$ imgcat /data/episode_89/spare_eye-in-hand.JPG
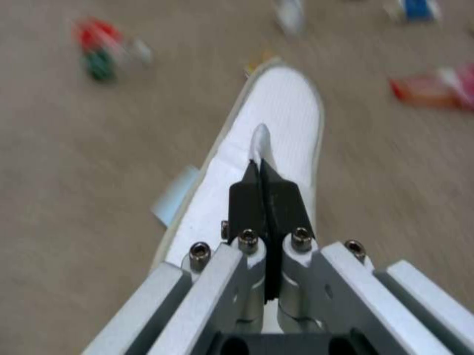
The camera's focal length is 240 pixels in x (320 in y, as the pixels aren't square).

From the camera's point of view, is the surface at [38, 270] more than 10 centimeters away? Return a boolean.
True
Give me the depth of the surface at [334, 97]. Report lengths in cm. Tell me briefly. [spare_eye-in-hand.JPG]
About 48.0 centimeters.
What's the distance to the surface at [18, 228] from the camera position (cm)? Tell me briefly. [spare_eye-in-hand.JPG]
35.5 centimeters from the camera.
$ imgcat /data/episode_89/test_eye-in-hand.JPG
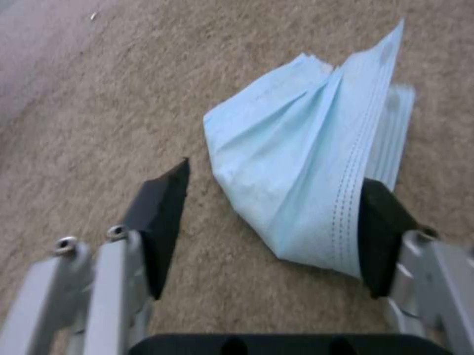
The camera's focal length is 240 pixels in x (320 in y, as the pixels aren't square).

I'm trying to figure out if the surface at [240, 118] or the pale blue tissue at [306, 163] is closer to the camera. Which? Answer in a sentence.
The nearer one is the pale blue tissue at [306, 163].
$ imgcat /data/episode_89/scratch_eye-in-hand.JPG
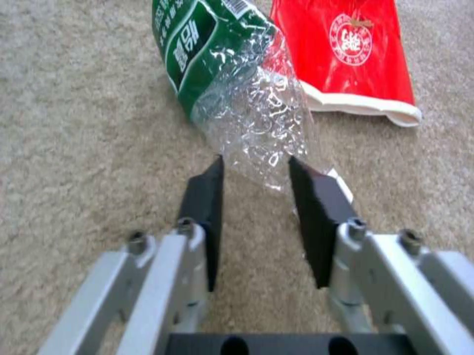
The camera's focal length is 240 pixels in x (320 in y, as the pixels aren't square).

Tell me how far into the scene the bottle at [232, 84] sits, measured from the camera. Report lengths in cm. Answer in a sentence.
The bottle at [232, 84] sits about 14.8 centimeters away.
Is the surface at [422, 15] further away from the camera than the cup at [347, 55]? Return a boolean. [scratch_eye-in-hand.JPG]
True
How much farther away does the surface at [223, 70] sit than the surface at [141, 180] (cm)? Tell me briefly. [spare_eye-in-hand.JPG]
by 16.3 centimeters
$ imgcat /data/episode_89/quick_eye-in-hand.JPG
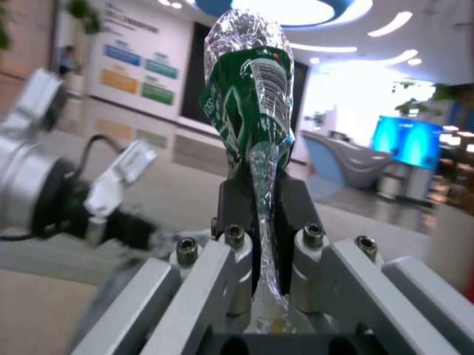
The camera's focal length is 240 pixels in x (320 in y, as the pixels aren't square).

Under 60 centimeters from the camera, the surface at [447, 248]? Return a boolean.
False
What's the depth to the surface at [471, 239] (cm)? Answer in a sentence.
The depth is 129.9 centimeters.
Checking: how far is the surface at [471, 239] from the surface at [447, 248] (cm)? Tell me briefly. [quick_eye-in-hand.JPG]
Just about 11.7 centimeters.
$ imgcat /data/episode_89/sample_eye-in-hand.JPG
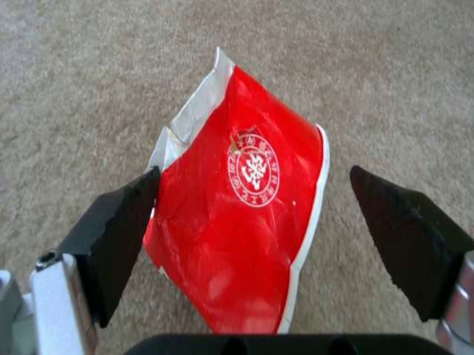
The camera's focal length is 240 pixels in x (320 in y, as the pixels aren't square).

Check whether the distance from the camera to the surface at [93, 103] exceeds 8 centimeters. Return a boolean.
True
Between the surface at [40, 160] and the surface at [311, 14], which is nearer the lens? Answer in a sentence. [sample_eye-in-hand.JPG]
The surface at [40, 160] is in front.
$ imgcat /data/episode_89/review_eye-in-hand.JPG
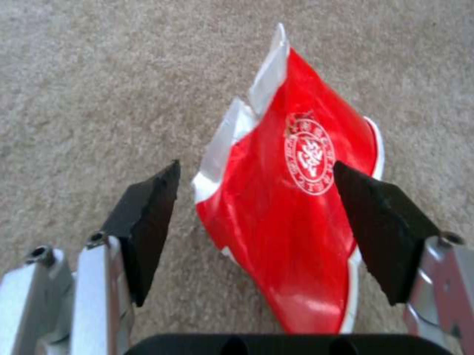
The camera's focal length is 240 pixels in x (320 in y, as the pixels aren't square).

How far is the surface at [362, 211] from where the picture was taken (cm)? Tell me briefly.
About 10.9 centimeters.
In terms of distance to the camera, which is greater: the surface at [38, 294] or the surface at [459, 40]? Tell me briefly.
The surface at [459, 40], I'd say.
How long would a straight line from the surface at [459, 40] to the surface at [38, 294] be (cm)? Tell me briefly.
Looks like 38.6 centimeters.
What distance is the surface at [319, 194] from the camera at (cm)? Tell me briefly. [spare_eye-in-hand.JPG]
Roughly 36.0 centimeters from the viewpoint.
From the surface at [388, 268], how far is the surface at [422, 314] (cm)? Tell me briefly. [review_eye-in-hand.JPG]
Roughly 1.5 centimeters in a straight line.
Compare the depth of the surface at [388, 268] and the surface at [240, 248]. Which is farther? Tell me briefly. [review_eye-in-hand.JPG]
The surface at [240, 248].
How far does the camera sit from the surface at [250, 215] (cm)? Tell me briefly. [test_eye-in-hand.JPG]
13.0 centimeters or so.
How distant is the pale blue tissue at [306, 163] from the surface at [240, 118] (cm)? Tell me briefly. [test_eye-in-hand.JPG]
About 5.3 centimeters.
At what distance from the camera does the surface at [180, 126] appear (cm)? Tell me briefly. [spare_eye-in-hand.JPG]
About 45.8 centimeters.
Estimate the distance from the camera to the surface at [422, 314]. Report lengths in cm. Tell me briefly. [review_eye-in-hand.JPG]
Depth: 8.1 centimeters.
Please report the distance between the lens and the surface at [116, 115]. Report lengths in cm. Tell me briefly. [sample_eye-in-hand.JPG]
Close to 18.9 centimeters.
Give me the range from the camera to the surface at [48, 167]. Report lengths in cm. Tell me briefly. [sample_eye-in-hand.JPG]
Close to 16.5 centimeters.
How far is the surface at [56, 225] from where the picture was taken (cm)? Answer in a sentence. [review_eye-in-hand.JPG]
It's roughly 13.8 centimeters from the lens.
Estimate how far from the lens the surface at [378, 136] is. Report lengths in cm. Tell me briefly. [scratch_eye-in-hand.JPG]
Somewhere near 20.4 centimeters.
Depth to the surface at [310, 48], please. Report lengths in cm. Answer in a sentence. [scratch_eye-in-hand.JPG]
That's 19.6 centimeters.
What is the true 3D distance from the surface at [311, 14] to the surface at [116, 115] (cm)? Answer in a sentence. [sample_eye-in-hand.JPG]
They're about 22.9 centimeters apart.
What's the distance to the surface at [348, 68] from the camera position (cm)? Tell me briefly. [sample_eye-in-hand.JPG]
23.9 centimeters from the camera.
